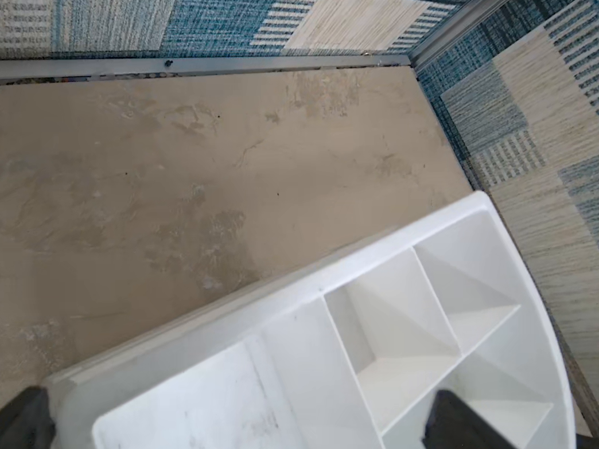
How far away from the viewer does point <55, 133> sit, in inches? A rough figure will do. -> 14 in
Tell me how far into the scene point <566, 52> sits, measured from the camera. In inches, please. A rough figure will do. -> 26 in
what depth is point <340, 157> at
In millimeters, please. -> 570 mm
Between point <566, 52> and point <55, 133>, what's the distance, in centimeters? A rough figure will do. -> 74 cm
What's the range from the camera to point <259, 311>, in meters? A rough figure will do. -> 0.14 m
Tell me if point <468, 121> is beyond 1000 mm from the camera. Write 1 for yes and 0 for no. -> 0
